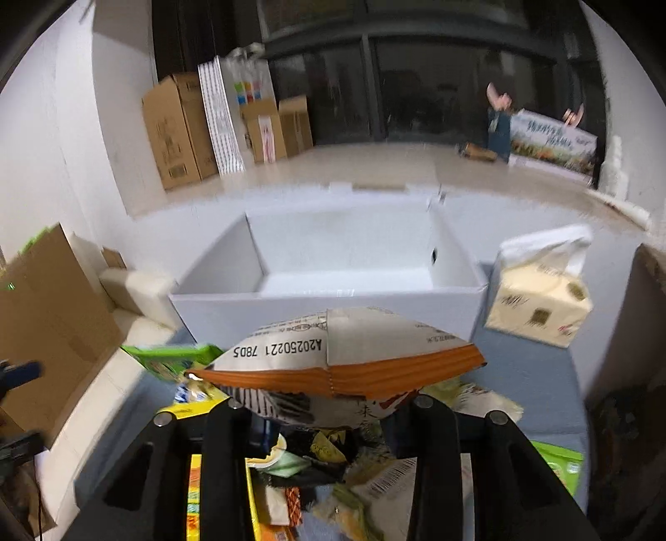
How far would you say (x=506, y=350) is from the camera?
250mm

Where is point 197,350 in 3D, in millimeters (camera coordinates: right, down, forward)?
(-133, 64, 230)

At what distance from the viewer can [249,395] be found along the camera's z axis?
0.066 meters

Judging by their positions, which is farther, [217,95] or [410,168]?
[217,95]

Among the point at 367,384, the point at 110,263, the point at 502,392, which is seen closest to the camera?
the point at 367,384

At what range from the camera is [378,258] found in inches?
15.53

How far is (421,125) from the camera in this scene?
0.714m

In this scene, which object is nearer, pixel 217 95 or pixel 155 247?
pixel 217 95

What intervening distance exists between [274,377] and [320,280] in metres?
0.346

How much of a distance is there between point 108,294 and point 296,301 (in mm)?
1292

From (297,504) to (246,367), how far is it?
0.166 m

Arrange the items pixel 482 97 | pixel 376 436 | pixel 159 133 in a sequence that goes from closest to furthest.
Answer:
pixel 376 436
pixel 482 97
pixel 159 133

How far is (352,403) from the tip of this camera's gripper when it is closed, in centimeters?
6.2

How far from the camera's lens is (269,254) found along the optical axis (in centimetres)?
42.2

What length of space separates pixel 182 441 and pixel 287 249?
1.205 ft

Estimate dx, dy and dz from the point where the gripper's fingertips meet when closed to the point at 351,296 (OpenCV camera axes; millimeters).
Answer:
(16, -30, 61)

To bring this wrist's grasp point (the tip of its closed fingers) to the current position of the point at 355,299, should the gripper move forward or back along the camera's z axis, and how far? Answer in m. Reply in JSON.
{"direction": "forward", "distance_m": 0.062}

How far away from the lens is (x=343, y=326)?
0.271 ft

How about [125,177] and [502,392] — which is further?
[125,177]

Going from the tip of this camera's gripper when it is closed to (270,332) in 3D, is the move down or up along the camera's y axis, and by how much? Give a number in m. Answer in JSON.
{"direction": "up", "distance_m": 0.022}

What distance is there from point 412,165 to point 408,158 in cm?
7.6

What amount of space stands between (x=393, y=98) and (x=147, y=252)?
1.010 meters

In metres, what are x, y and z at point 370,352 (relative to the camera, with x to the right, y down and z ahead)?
(0.012, 0.019, 0.071)

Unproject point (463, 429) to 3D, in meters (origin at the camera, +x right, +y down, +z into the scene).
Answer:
(0.044, 0.046, 0.066)

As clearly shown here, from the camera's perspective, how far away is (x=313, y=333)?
0.261 feet

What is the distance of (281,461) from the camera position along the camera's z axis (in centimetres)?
14.1

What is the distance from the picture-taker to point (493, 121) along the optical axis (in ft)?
1.700
